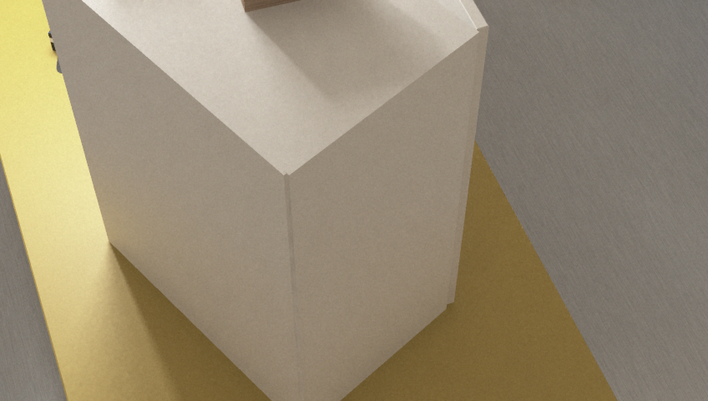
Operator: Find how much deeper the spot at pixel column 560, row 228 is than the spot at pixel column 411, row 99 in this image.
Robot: Approximately 1.45 m.
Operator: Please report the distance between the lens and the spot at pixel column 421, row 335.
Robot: Approximately 1.74 m.
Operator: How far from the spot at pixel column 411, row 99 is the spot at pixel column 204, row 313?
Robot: Approximately 0.52 m.
